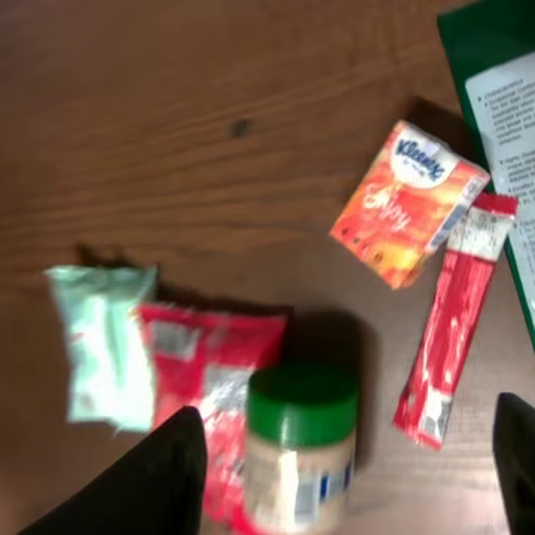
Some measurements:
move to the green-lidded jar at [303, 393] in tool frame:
Left 20 mm, then down 109 mm, then forward 147 mm
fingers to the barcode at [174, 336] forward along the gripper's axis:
203 mm
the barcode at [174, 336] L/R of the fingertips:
Left
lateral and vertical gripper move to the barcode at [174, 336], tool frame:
Left 111 mm, then down 107 mm
